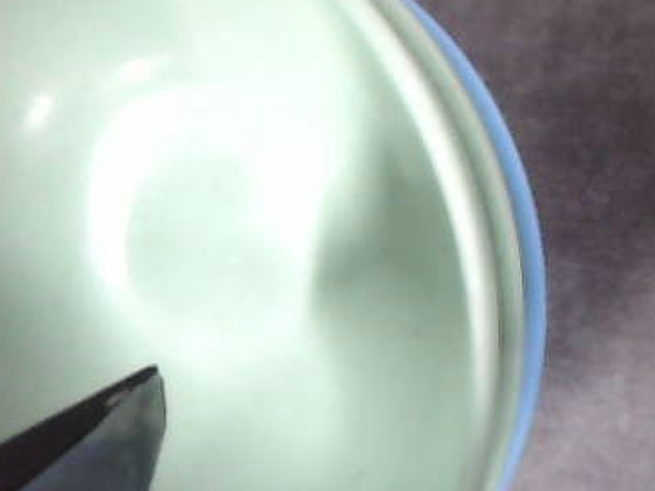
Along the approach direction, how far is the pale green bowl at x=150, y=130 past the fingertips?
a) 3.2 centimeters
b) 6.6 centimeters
b
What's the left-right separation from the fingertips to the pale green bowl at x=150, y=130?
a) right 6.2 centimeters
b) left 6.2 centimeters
b
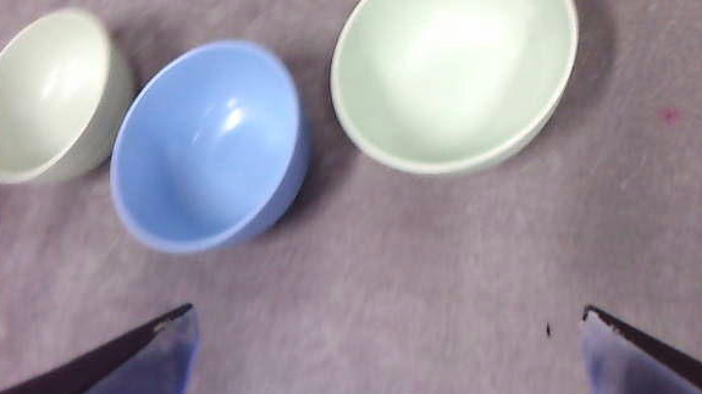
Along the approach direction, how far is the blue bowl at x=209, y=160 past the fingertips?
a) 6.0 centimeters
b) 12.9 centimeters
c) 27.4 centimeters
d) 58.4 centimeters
c
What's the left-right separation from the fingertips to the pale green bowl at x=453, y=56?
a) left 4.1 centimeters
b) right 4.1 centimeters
b
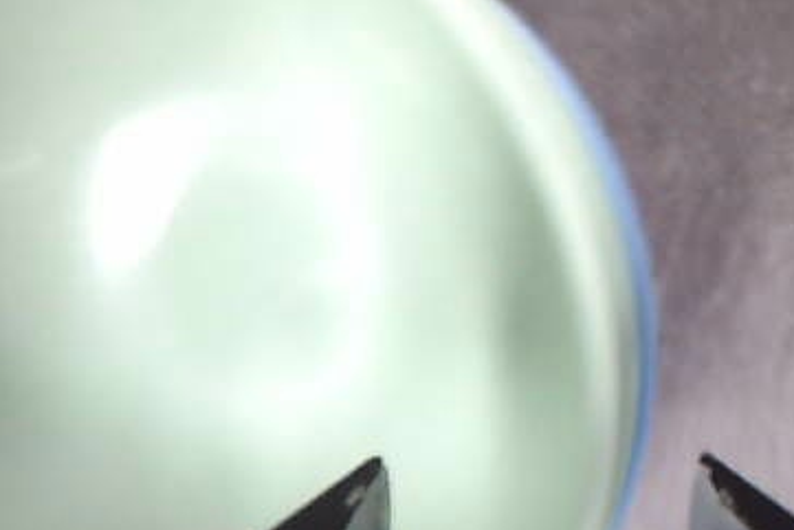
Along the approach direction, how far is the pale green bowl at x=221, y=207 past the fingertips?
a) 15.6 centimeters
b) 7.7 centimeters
b
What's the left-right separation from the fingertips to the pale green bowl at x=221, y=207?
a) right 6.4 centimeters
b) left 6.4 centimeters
b
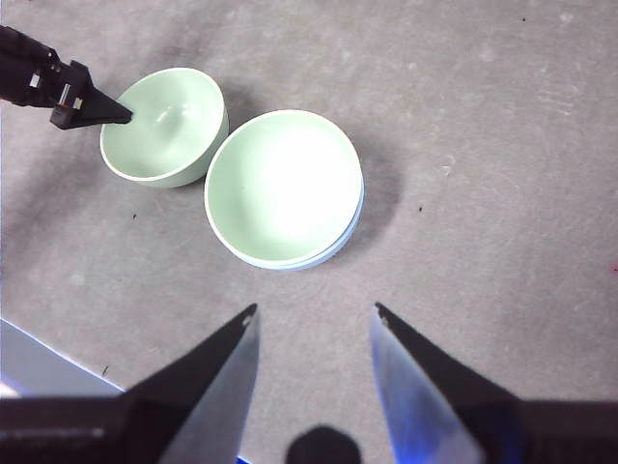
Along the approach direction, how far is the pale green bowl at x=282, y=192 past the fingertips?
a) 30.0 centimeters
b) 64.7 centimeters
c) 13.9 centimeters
a
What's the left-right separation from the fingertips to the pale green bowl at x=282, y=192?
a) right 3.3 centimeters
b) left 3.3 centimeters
b
